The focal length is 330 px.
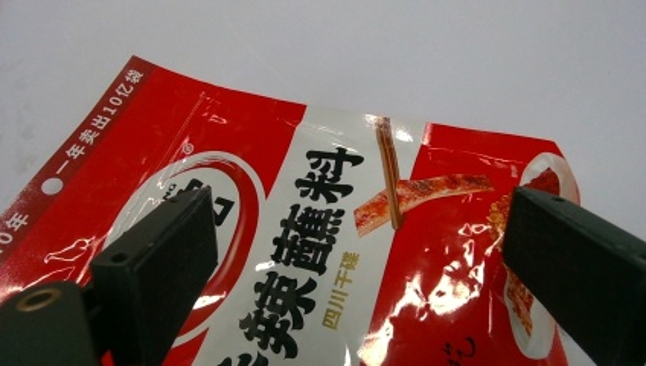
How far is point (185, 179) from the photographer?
15.2 centimetres

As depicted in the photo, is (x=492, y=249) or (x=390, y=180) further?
(x=390, y=180)

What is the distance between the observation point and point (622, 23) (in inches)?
6.64

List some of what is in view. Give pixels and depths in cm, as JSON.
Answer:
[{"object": "red seasoning packet", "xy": [320, 244], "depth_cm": 12.5}]

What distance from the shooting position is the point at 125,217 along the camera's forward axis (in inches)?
5.70

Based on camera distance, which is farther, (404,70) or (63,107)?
(63,107)

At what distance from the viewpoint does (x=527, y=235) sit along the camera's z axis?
8.1 centimetres

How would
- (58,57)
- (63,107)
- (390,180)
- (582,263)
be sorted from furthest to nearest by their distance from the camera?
(58,57) → (63,107) → (390,180) → (582,263)

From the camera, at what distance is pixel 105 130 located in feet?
0.527

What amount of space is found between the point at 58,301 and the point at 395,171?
10.9 centimetres

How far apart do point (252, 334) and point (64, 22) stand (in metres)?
0.261

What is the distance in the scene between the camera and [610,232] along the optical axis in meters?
0.066

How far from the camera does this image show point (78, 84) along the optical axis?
202 millimetres

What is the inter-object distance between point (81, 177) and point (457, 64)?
0.191 meters

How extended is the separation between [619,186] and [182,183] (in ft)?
0.604

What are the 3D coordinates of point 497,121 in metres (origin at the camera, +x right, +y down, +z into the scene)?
(0.081, -0.028, 0.151)

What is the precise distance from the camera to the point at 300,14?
0.673 feet

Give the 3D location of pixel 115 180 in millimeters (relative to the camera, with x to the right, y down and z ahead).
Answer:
(-96, -1, 152)
